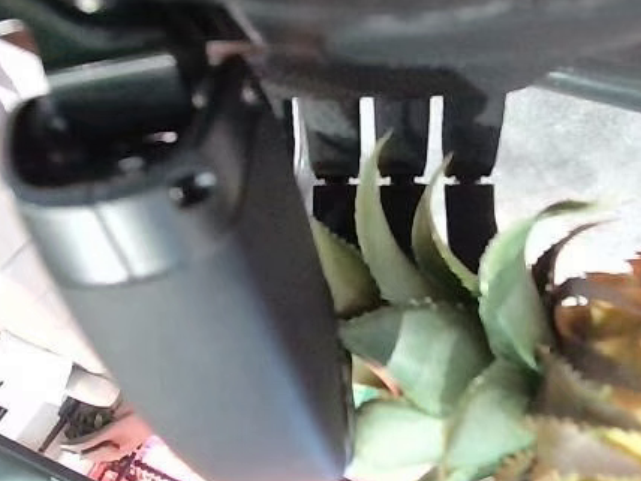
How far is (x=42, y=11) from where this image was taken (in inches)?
2.09

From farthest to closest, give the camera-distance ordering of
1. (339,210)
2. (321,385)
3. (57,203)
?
(339,210) → (321,385) → (57,203)

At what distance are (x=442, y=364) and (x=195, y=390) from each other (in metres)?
0.052

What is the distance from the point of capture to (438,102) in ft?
0.371

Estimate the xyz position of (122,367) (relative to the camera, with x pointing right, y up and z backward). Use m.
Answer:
(-0.027, -0.017, -0.065)

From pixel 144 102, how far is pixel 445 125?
0.077 m

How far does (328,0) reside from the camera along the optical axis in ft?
0.170

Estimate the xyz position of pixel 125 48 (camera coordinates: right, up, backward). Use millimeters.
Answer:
(-23, 23, -55)

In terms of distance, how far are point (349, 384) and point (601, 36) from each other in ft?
0.254

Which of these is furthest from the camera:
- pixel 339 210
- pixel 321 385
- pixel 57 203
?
pixel 339 210

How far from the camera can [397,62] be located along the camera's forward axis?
6.4cm

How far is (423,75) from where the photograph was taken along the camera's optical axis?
0.069 m

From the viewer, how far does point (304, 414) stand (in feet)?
0.249

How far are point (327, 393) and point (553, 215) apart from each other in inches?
2.74

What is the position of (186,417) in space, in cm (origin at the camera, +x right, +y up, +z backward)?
(-2.0, -2.6, -7.0)

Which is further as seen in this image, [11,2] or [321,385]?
[321,385]

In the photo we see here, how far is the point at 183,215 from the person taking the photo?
2.13 inches

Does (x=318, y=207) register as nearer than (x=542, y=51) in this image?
No

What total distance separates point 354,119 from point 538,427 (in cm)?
8.2

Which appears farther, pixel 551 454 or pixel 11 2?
pixel 551 454

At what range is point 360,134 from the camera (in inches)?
4.81

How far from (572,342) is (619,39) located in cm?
6.4

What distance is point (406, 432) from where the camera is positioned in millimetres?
97
